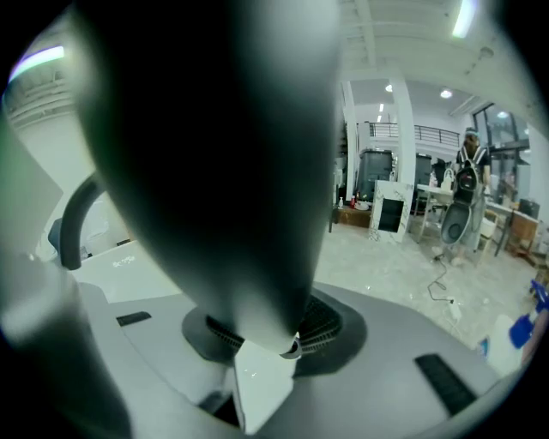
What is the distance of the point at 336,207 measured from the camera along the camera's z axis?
2.11 metres

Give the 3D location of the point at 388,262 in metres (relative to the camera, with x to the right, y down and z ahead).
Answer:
(1.163, 0.472, 1.058)

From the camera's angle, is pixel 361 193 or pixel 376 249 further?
pixel 361 193

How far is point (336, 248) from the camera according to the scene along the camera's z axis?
1451mm

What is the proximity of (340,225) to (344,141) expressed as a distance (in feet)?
8.45

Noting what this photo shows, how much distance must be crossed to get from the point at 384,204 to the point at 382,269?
81.4 cm

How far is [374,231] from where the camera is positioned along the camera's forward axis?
147.3cm

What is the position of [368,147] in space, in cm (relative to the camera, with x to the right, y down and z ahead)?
(219.9, -166.0, 248.8)

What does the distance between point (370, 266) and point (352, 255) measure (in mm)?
221

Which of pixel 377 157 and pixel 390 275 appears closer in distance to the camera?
pixel 390 275

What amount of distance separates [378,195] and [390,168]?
85.6 cm

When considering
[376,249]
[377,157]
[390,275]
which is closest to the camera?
[390,275]

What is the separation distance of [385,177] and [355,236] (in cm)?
113.3

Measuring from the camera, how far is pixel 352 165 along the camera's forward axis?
1.99 meters

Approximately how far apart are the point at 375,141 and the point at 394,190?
6609 mm

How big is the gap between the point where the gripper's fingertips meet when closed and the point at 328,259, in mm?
1344

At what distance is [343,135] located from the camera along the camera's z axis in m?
2.94

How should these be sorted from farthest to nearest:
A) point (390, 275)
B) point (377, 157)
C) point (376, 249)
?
point (377, 157) → point (376, 249) → point (390, 275)

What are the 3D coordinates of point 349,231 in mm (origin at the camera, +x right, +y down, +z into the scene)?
(1122, 222, 1822)

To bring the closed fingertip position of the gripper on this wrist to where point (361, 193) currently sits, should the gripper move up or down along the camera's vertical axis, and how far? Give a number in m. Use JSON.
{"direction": "up", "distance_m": 0.476}

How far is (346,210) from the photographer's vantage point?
2.03 metres

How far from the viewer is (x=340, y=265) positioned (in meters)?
1.15

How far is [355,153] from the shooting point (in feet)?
7.09

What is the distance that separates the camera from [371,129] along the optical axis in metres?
5.12

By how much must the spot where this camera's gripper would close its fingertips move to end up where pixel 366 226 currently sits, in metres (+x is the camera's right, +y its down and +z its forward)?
(1.507, 0.102, 1.785)
